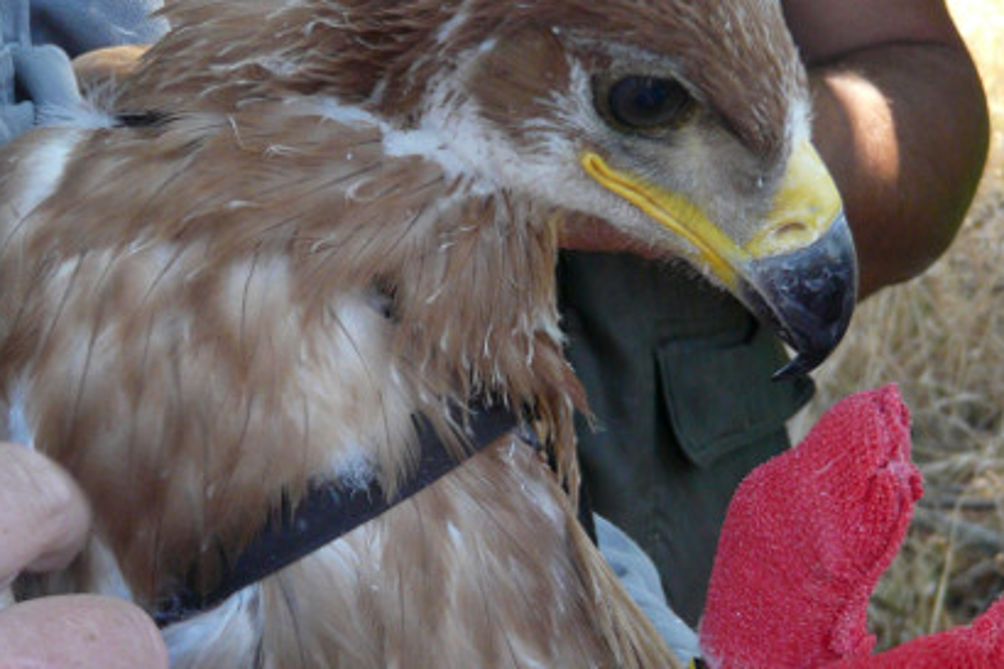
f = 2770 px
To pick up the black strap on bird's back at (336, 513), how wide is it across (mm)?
13 millimeters.
